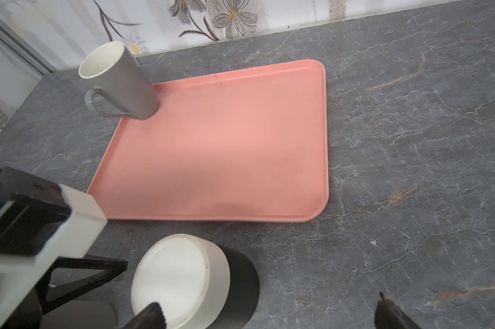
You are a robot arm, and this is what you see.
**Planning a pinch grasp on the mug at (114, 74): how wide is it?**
Around 0.100 m across.

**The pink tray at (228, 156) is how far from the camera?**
0.339 m or so.

